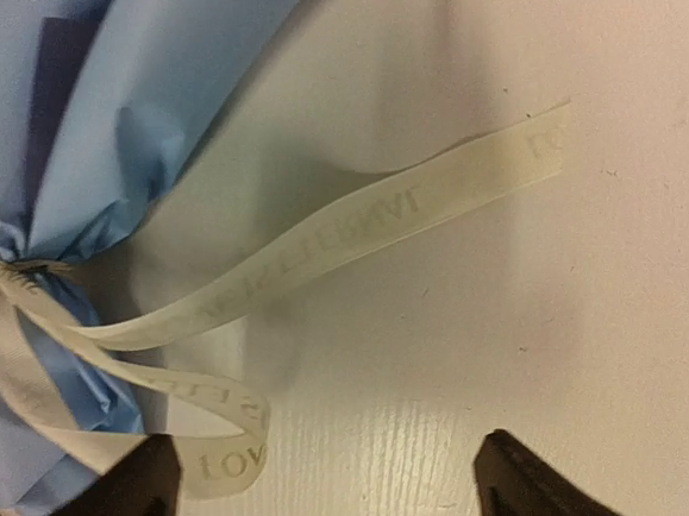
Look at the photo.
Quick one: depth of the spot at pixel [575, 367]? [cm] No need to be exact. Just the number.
14
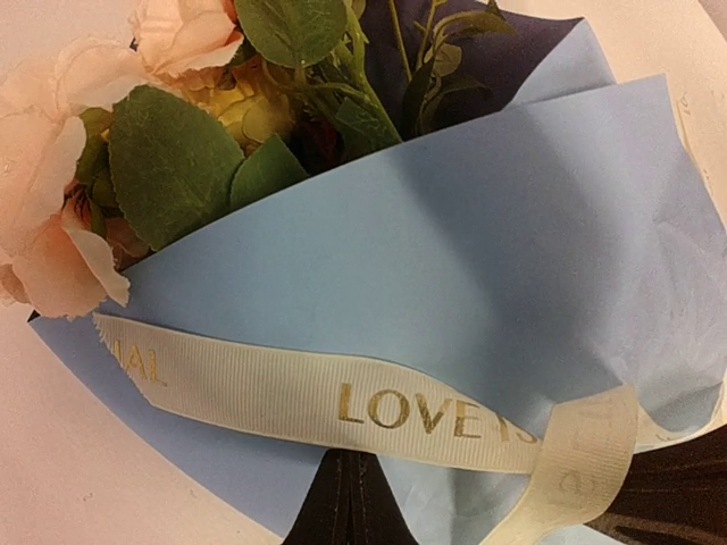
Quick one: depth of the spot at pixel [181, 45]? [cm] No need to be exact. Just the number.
8
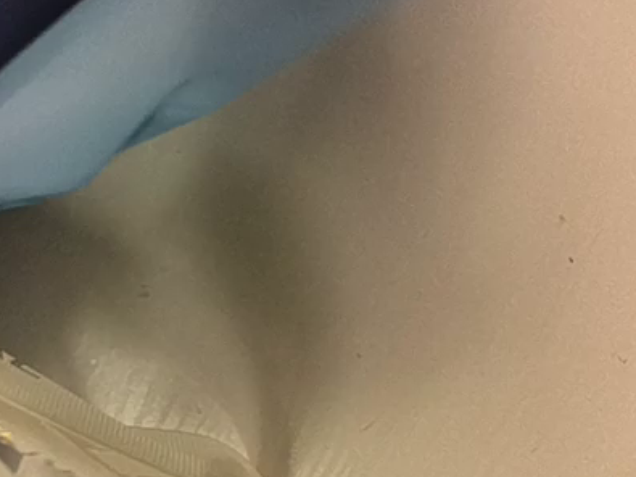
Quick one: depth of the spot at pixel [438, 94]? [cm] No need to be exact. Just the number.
16
